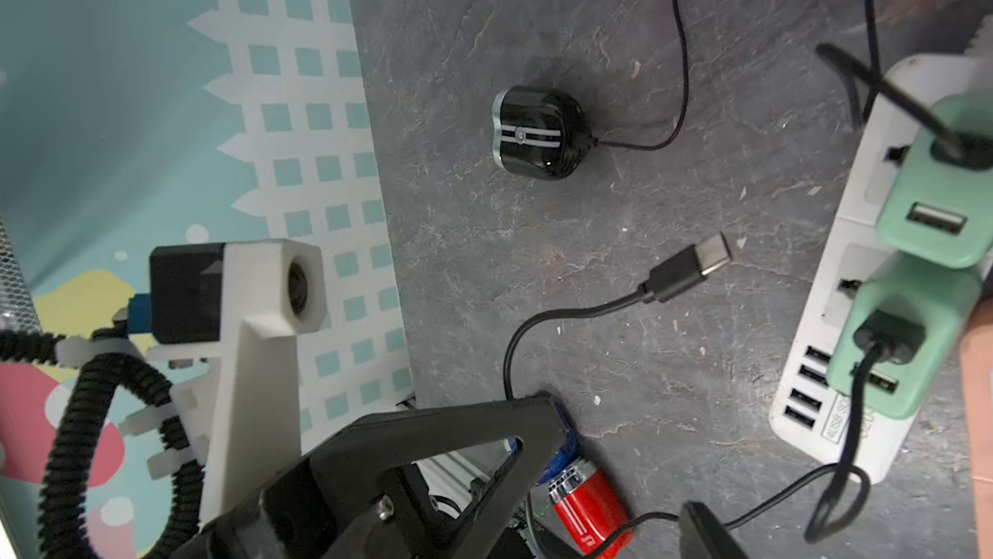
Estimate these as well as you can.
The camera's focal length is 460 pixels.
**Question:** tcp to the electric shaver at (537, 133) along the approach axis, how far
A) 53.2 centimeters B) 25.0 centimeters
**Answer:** B

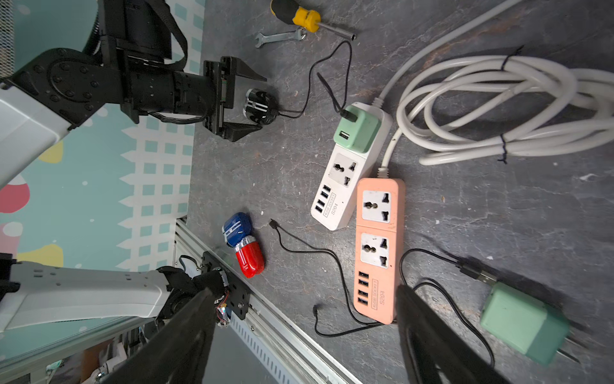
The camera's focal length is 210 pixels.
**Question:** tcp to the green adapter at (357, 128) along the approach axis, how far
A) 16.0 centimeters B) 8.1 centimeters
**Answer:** A

